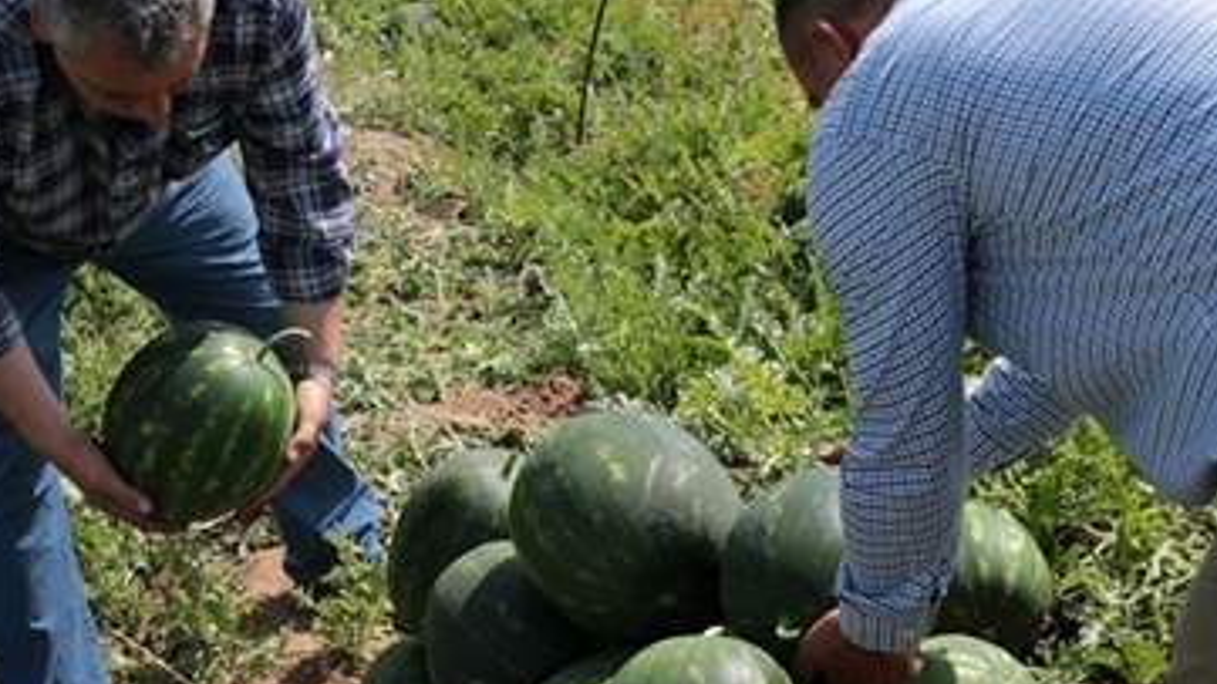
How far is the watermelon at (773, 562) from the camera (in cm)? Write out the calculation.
Edges: (814, 465), (784, 662)
Physical size ≈ 36.4 cm
Apparent size = sqrt((814 - 784)^2 + (662 - 465)^2) = 199 px
Focal length ≈ 1800 px
Depth = focal length * physical size / apparent size = 1800 * 36.4 / 199 = 329.2 cm
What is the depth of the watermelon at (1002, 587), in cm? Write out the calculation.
Edges: (1008, 510), (975, 637)
Physical size ≈ 26.8 cm
Apparent size = sqrt((1008 - 975)^2 + (637 - 510)^2) = 131 px
Depth = focal length * physical size / apparent size = 1800 * 26.8 / 131 = 368.2 cm
